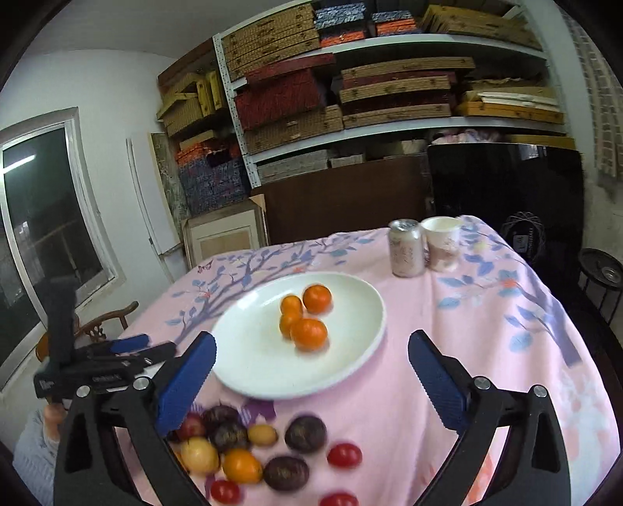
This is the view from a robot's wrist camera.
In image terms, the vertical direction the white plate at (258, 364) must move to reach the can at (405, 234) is up.
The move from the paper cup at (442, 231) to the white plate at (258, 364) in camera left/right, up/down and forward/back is 11 inches to the left, 7 inches down and 2 inches back.
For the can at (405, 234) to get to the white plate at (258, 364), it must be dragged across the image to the left.
